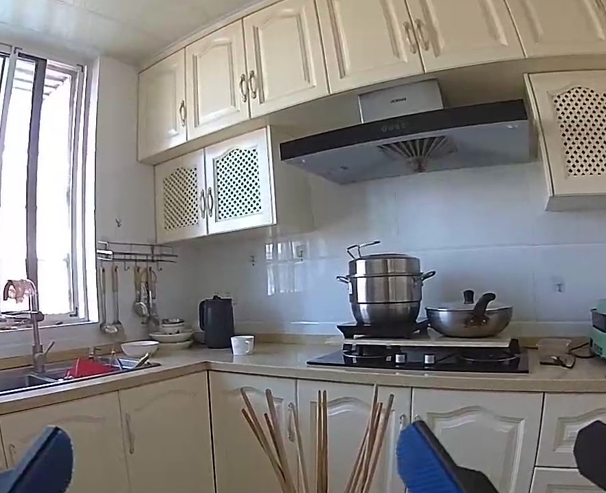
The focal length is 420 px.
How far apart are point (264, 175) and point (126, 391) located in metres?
1.044

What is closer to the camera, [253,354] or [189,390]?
[189,390]

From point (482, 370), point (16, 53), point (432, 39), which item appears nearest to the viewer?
point (482, 370)

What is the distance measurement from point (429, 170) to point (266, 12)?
0.987 meters

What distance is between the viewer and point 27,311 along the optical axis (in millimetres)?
1367

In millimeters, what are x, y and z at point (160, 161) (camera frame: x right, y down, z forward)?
(-728, -464, 2104)

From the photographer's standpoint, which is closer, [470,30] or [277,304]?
[470,30]

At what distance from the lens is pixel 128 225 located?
1983 millimetres

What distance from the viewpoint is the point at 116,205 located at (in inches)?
76.13

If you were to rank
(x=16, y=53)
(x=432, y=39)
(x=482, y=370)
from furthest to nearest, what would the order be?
(x=16, y=53) → (x=432, y=39) → (x=482, y=370)

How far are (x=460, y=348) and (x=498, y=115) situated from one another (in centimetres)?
73.3

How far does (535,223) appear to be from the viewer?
1.519 meters

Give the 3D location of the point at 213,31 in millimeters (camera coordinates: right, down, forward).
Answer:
(-386, -1062, 1841)

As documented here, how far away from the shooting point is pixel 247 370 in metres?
1.459

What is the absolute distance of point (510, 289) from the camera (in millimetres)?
1556

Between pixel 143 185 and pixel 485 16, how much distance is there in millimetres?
1783

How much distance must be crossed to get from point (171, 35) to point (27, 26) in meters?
0.725

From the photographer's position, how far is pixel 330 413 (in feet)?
4.213

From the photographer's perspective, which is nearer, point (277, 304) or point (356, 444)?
point (356, 444)

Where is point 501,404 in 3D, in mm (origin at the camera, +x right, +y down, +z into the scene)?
(569, 406, 1024)

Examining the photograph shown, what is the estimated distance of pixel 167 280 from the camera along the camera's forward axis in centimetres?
213.4

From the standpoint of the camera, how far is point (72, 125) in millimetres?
1873

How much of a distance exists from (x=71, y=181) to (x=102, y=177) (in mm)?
163
